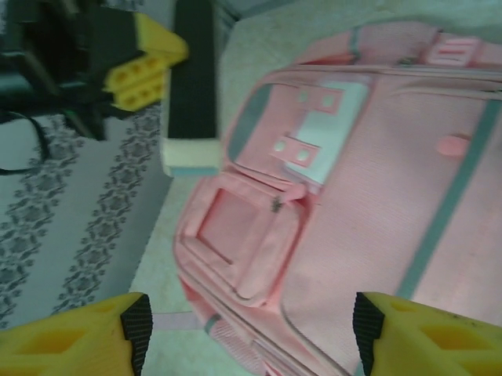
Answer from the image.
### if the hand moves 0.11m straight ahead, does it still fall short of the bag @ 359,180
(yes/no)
yes

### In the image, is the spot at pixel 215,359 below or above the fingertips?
below

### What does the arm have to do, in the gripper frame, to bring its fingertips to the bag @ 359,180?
0.089m to the right, 0.029m down, 0.161m forward

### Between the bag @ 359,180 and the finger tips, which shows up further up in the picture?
the bag @ 359,180

